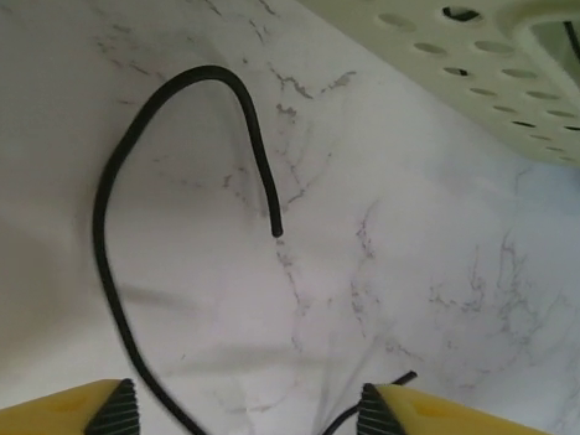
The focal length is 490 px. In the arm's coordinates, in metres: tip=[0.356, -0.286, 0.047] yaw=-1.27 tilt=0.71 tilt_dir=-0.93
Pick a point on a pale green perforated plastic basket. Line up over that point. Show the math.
Pale green perforated plastic basket: at (474, 29)
Where the gripper would land: (167, 346)
Gap right in the picture: about 0.047 m
Gap up in the picture: about 0.072 m
Picture right, in the arm's axes = (cos(yaw), sin(yaw)) = (cos(-1.27), sin(-1.27)) = (0.296, -0.955)
Picture up, in the arm's axes = (-sin(yaw), cos(yaw)) = (0.955, 0.296)
Move = gap right * picture right + gap up * picture up = 0.047 * (0.296, -0.955) + 0.072 * (0.955, 0.296) = (0.083, -0.024) m
Target = tip + move = (0.356, -0.286) + (0.083, -0.024) = (0.439, -0.310) m
Length of the move = sqrt(0.083^2 + (-0.024)^2) = 0.086 m
Lined up before moving (within 0.02 m)? 0.086 >= 0.02, so no
